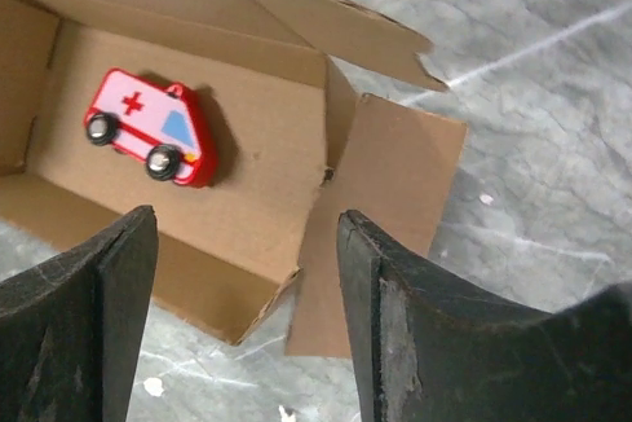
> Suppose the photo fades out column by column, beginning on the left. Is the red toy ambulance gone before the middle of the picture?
yes
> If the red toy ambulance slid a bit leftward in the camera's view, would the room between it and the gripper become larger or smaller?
larger
